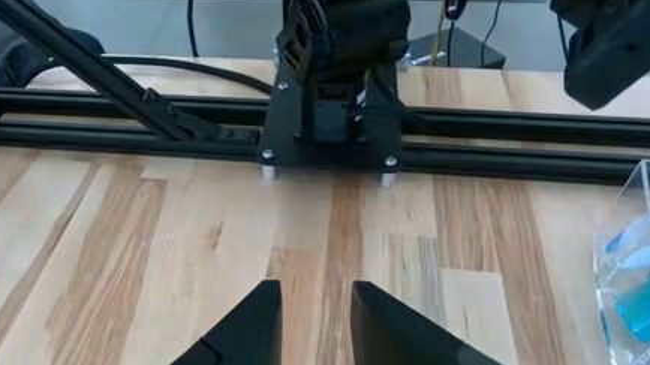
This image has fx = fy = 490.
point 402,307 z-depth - 9 cm
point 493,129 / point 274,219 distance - 23 cm
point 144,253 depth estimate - 37 cm
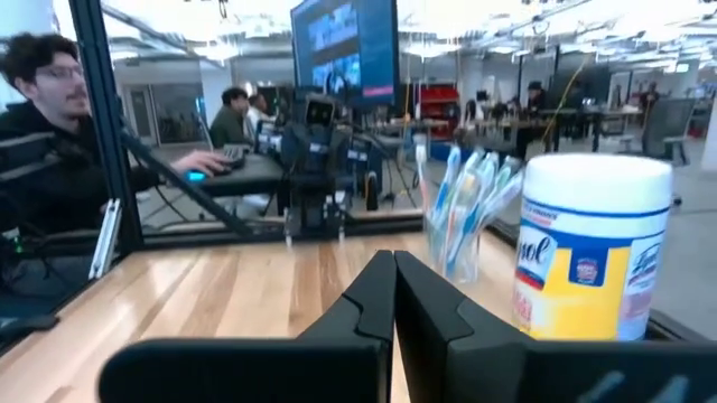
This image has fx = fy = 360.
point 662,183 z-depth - 27 cm
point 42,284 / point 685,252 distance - 391 cm
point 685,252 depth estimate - 289 cm
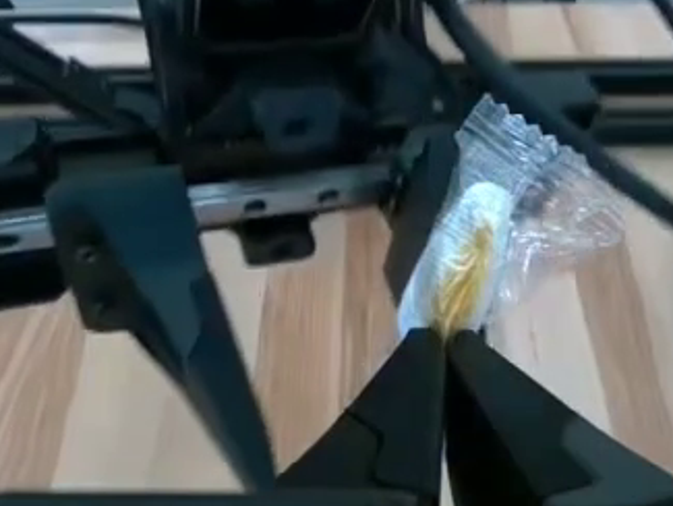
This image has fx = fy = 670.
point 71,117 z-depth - 46 cm
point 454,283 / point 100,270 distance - 9 cm
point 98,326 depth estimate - 17 cm
